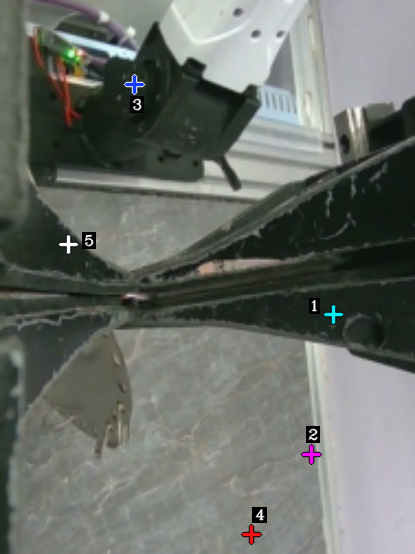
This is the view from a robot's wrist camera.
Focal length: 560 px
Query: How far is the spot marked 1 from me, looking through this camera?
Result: 5.0 inches
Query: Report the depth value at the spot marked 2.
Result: 23.2 inches
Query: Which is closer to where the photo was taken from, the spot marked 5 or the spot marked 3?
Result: the spot marked 5
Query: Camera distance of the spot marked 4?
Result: 20.6 inches
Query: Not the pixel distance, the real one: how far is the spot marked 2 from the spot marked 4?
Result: 4.4 inches
